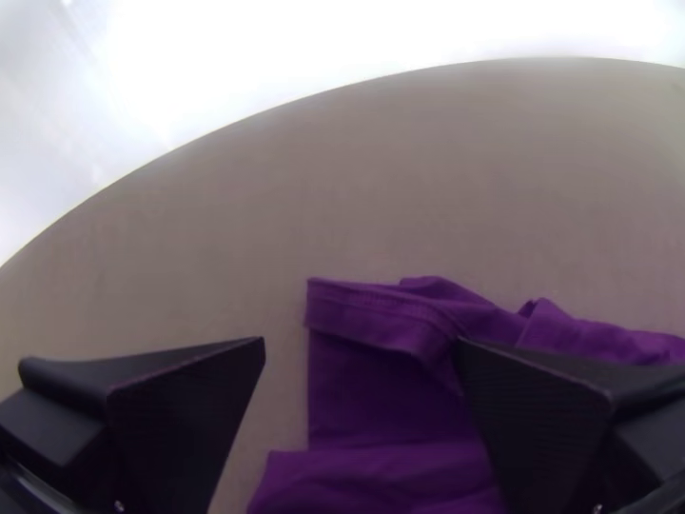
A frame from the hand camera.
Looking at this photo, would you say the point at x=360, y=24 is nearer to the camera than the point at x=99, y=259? No
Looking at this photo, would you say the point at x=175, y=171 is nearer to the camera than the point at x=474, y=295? No
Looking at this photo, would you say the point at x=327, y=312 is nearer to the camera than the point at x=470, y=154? Yes
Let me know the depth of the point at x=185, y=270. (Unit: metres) 0.156
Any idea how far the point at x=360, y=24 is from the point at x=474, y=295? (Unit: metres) 0.272
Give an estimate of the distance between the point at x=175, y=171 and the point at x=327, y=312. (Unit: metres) 0.131
